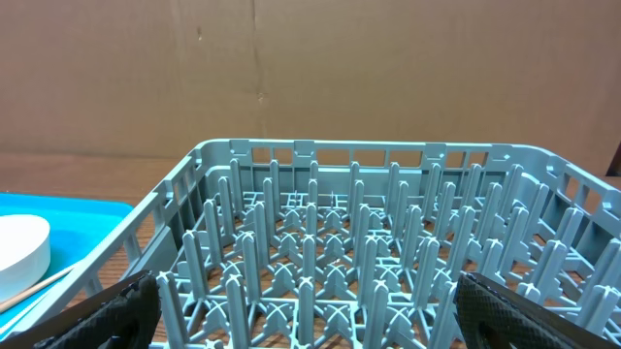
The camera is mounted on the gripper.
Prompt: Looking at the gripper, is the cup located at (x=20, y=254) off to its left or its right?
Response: Left.

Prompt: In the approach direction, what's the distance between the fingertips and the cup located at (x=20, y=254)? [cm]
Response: 17.5 centimetres.

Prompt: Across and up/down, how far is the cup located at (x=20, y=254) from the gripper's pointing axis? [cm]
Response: Left by 28.6 centimetres and down by 13.1 centimetres.

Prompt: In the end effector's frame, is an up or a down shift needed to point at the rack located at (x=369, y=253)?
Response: Down.

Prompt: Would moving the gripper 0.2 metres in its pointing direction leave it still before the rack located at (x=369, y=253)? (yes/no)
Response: No.

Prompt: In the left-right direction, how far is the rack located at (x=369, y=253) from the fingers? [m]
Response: Right by 0.052 metres.

